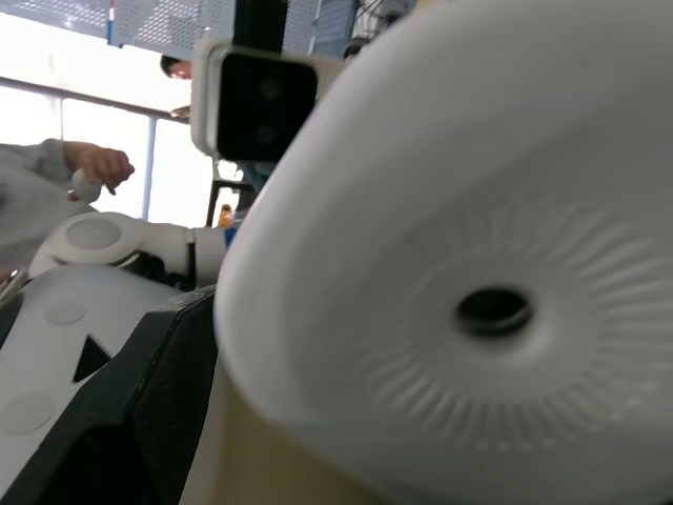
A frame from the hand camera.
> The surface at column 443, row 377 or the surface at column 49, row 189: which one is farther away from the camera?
surface at column 49, row 189
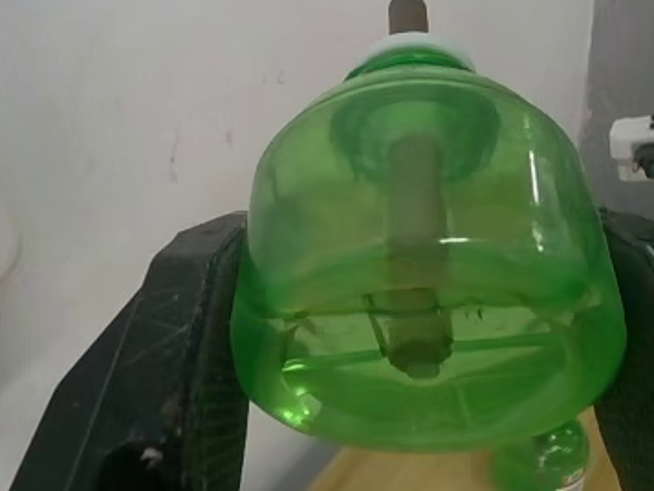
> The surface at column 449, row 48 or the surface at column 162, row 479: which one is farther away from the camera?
surface at column 449, row 48
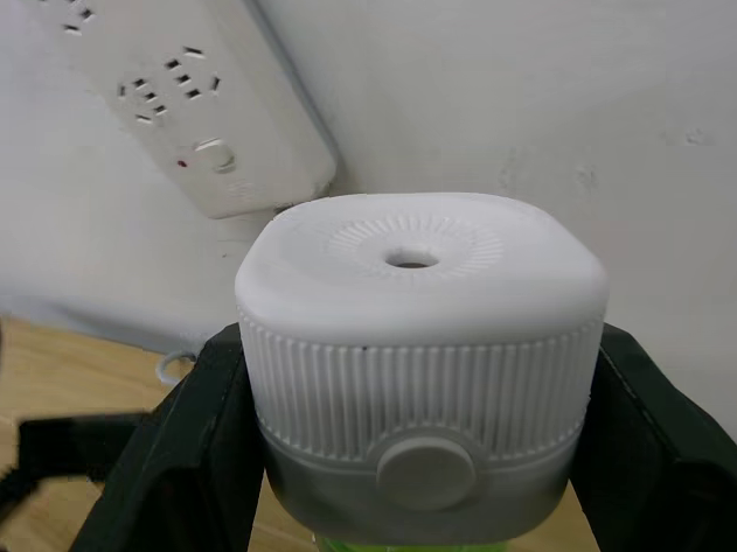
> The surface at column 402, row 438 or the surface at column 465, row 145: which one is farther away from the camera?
surface at column 465, row 145
